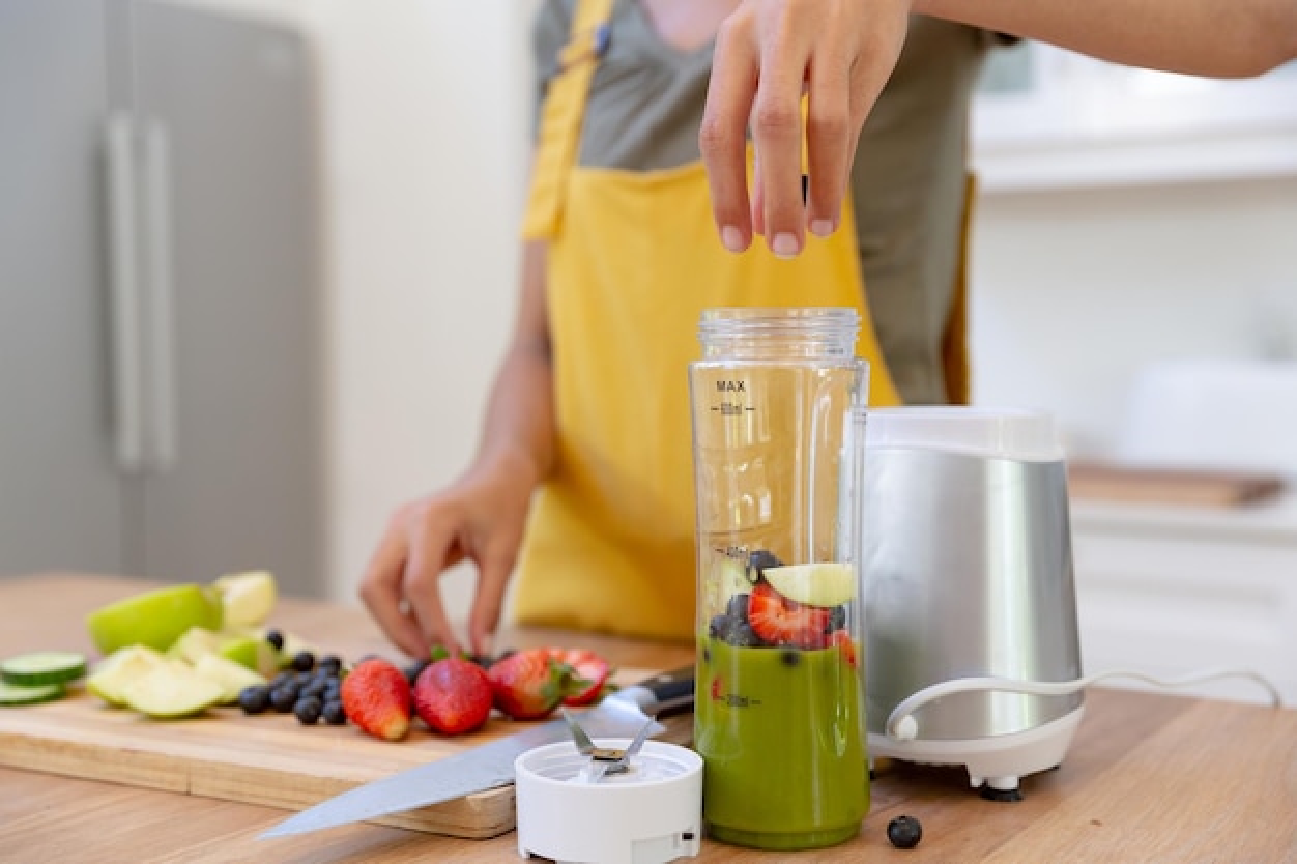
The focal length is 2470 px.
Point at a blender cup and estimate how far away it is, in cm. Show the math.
Position in the image: (777, 574)
Edge pixels: (777, 309), (782, 848)
Size in the image = sqrt((782 - 777)**2 + (848 - 309)**2) = 539 px
Real size ~ 23.1 cm
Depth = focal length * real size / size in the image = 2470 * 23.1 / 539 = 105.9 cm
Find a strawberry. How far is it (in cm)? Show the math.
Position in the image: (529, 682)
Edge pixels: (492, 684), (570, 682)
Size in the image = sqrt((570 - 492)**2 + (684 - 682)**2) = 78 px
Real size ~ 3.9 cm
Depth = focal length * real size / size in the image = 2470 * 3.9 / 78 = 123.5 cm
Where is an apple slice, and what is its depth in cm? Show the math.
Position in the image: (154, 618)
Edge pixels: (90, 632), (220, 601)
Size in the image = sqrt((220 - 90)**2 + (632 - 601)**2) = 134 px
Real size ~ 7.6 cm
Depth = focal length * real size / size in the image = 2470 * 7.6 / 134 = 140.1 cm
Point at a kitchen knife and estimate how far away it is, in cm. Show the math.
Position in the image: (496, 757)
Edge pixels: (264, 836), (690, 686)
Size in the image = sqrt((690 - 264)**2 + (836 - 686)**2) = 452 px
Real size ~ 20.2 cm
Depth = focal length * real size / size in the image = 2470 * 20.2 / 452 = 110.4 cm
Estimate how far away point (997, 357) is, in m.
2.834
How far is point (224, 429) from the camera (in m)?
2.750
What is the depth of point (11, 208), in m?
2.460
